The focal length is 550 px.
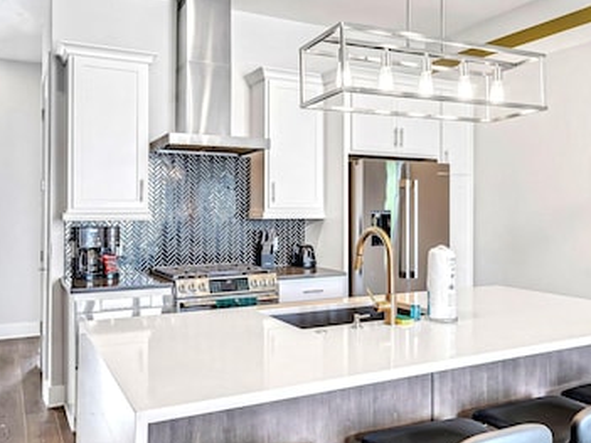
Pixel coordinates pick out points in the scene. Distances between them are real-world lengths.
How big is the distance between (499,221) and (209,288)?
255 centimetres

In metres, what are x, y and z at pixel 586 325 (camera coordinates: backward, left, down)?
(-2.22, -1.14, 0.41)

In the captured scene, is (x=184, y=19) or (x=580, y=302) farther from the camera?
(x=184, y=19)

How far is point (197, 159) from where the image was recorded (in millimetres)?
4344

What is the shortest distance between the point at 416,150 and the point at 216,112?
1.67 metres

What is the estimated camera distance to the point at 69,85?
3.49 metres

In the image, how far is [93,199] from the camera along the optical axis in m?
3.58

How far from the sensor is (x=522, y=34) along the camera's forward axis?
4479 mm

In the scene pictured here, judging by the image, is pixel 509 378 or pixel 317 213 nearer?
pixel 509 378

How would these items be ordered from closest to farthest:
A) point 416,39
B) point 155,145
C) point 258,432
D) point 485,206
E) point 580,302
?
point 258,432
point 416,39
point 580,302
point 155,145
point 485,206

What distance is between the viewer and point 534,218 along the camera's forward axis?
4.40 metres

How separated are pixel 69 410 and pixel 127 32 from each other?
265 cm

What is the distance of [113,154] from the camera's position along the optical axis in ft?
11.9

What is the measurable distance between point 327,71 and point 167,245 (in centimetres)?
193

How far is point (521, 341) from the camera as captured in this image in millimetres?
1980

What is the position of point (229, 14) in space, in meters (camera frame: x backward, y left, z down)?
(-4.11, 0.50, -1.55)

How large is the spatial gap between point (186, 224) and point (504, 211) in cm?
261

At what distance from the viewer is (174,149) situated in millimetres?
4061

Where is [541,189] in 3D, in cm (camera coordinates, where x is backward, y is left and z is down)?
(-435, -189, -25)

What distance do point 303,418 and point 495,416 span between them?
744 mm

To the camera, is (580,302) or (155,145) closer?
(580,302)

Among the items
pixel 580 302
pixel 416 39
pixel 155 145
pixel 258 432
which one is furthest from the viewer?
pixel 155 145

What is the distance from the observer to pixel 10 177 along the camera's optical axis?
5710 millimetres
